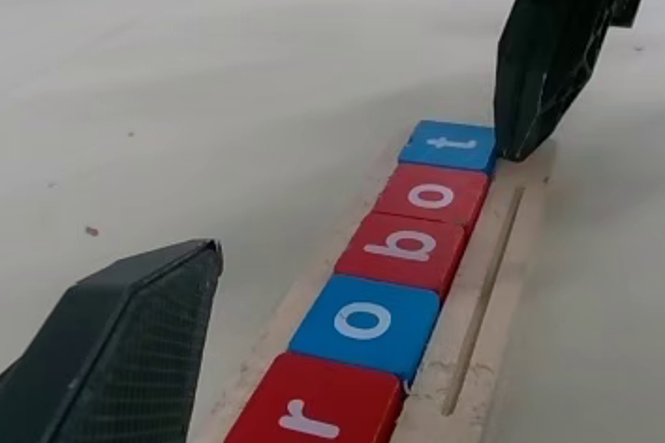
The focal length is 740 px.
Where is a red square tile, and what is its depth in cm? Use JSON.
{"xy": [314, 428], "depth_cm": 16.2}
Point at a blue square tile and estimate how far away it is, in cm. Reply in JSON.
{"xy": [365, 323], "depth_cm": 19.0}
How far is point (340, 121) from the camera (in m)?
0.315
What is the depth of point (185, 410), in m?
0.088
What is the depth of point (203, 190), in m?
0.273
